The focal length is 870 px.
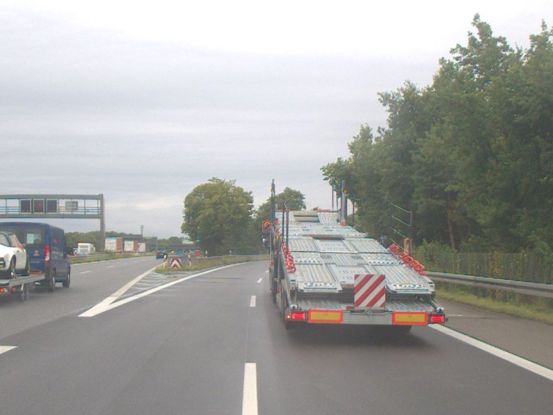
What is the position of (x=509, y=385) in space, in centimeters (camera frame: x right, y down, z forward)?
(277, 202, 1046)

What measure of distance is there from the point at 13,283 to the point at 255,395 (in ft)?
46.7

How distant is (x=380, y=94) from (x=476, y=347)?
149ft

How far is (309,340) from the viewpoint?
1359 centimetres

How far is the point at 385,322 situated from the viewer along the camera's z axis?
13.5 m

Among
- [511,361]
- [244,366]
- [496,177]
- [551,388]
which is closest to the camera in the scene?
[551,388]

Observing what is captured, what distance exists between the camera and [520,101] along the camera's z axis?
3113 centimetres

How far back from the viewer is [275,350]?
43.8ft

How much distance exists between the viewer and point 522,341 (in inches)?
616

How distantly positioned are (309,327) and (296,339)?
1089 mm

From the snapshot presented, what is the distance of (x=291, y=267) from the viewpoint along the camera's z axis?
16.0 metres

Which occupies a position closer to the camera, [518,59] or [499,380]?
[499,380]

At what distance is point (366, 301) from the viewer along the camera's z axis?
1336 cm

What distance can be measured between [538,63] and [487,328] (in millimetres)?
15463

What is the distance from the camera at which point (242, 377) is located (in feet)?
34.0

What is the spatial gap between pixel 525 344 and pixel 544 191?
22.4m

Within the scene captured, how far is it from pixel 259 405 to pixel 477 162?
30460mm

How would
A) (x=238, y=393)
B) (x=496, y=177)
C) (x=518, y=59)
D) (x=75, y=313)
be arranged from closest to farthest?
1. (x=238, y=393)
2. (x=75, y=313)
3. (x=518, y=59)
4. (x=496, y=177)

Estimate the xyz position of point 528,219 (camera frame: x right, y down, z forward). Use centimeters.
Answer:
(979, 48, 3451)

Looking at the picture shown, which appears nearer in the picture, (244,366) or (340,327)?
(244,366)

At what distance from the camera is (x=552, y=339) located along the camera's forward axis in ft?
53.2

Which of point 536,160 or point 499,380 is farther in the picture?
point 536,160

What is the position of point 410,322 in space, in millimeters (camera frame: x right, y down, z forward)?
(2069, 1701, 13506)
